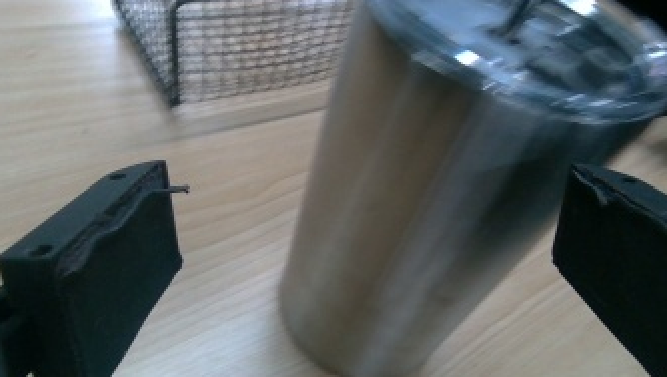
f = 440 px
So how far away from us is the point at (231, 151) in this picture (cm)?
28.5 cm
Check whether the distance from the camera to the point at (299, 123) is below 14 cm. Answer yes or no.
No
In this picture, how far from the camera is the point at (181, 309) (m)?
0.209 m
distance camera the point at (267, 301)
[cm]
22.0 cm
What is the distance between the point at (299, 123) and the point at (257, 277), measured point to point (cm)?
13.0 cm
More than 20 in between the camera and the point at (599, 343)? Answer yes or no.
No
